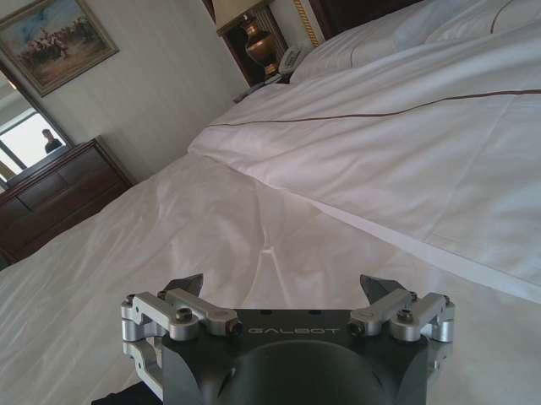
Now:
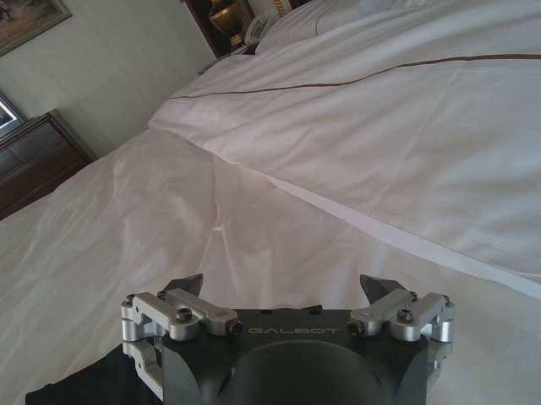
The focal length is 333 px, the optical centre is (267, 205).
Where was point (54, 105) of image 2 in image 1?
[99, 132]
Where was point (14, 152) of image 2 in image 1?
[62, 175]
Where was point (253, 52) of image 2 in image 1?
[288, 81]
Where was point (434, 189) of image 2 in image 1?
[490, 217]
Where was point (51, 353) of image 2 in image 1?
[109, 365]
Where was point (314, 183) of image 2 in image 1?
[363, 209]
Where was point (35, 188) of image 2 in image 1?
[78, 209]
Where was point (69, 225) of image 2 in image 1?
[118, 245]
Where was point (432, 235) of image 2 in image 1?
[490, 262]
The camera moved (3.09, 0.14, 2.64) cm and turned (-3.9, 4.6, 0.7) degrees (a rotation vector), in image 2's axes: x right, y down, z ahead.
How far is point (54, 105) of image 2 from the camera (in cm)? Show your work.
Same point in image 1: (99, 132)
Lens distortion: small
With the camera's turn undone = (99, 132) rotated by (3.9, -4.6, -0.7) degrees = (59, 106)
Shift in x = 59 − 54 = 5 px, too small to triangulate
Depth ≈ 287.6 cm
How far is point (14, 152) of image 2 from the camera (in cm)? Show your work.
Same point in image 1: (62, 175)
Lens distortion: small
With the camera's turn undone = (62, 175) rotated by (3.9, -4.6, -0.7) degrees = (21, 152)
Shift in x = 21 − 14 = 7 px, too small to triangulate
Depth ≈ 247.2 cm
